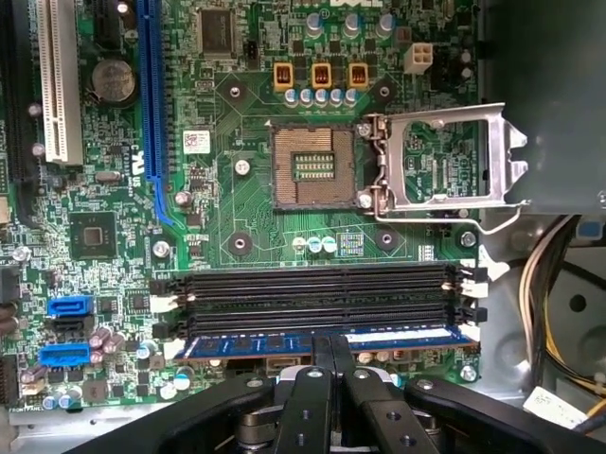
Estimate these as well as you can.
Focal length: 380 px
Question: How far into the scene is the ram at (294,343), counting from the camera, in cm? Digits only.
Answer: 17.9

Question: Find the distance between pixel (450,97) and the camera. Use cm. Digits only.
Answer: 19.0

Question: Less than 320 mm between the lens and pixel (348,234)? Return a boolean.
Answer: True

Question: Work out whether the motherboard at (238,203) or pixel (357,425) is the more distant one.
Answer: motherboard at (238,203)

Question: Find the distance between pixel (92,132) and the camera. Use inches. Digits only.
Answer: 7.1

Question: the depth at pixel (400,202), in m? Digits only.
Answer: 0.184

